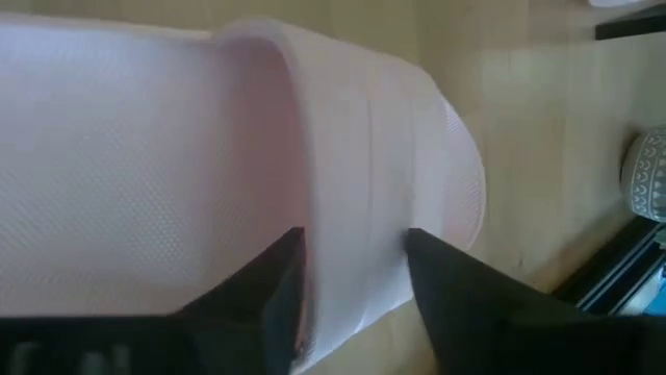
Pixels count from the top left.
Measured in the wrist cam image, the strap at (354, 208)'s vertical distance from the end effector's aim line is 0.02m up.
The strap at (354, 208) sits 0.09m from the camera.
